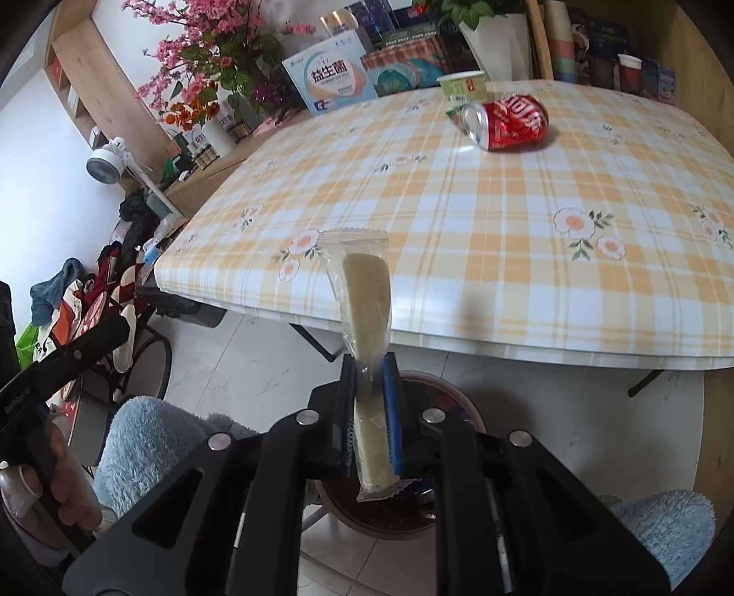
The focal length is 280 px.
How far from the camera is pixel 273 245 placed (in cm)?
32.3

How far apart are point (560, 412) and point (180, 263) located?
32.96 inches

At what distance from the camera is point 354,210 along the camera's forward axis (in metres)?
0.30

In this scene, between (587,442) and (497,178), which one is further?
(587,442)

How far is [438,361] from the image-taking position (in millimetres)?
679

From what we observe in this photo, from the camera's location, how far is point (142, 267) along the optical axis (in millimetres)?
1165

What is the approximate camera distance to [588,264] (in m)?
0.16

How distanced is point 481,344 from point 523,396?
0.49 m

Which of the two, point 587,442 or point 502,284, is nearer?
point 502,284

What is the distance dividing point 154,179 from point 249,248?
1.70 meters

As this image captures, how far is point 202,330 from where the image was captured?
44.42 inches

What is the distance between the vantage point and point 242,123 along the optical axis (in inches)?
42.96

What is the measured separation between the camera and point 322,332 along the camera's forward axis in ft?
2.84

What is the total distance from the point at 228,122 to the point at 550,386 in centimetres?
165.0

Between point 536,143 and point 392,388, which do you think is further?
point 536,143

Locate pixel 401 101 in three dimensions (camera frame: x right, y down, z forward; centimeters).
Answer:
(7.2, -41.6, 50.6)

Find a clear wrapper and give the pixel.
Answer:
(364, 312)

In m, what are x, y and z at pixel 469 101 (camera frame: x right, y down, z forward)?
(0.164, -0.311, 0.359)
